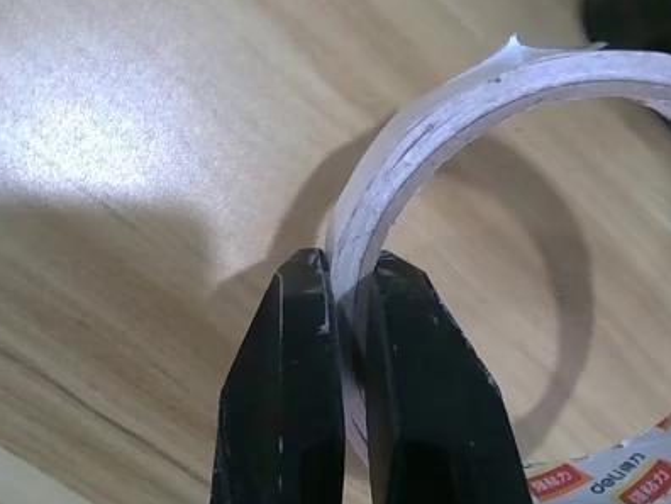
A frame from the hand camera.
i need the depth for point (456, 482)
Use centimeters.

7.2 centimeters

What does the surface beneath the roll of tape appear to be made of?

The surface appears to be made of wood or a wood-effect laminate.

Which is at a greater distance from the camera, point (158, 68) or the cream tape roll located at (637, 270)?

the cream tape roll located at (637, 270)

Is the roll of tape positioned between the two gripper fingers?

Yes, it is.

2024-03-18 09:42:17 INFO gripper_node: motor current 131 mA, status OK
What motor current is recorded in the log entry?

131 mA

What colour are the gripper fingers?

The gripper fingers are black.

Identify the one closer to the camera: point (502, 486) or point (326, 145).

point (502, 486)

